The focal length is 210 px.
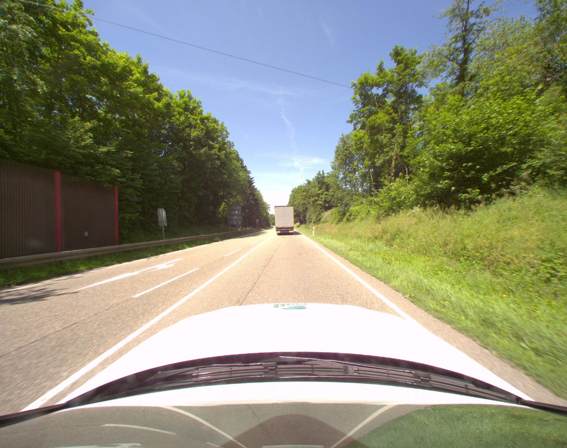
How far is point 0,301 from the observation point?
4.70 meters

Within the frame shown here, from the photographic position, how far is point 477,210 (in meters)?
7.30

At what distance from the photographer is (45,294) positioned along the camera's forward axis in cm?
510

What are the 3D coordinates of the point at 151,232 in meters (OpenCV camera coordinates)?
(-11.50, 0.85, 18.00)

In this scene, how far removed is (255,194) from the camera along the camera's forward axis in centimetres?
7261

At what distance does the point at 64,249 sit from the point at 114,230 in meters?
2.68

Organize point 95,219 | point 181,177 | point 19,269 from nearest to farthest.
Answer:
1. point 19,269
2. point 95,219
3. point 181,177

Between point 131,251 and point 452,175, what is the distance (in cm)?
1743

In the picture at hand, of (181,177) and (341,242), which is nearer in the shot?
(341,242)

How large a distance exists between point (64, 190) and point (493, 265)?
16080 millimetres

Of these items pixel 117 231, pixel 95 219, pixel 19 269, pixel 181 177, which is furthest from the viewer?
pixel 181 177

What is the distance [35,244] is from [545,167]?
61.8ft

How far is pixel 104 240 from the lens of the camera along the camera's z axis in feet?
38.2

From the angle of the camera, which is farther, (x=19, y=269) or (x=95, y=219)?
(x=95, y=219)

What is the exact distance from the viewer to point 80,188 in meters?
10.3

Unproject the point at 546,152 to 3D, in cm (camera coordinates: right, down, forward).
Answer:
(774, -207, 633)

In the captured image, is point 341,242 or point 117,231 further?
point 341,242

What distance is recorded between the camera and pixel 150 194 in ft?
55.5

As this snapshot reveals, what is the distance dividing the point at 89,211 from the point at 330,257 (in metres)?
12.2

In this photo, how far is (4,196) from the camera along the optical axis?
7.65 m

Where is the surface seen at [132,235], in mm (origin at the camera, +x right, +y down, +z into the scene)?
(-10753, 863, 14674)

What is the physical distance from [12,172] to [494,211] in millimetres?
16752

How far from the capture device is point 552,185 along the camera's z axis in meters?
6.42
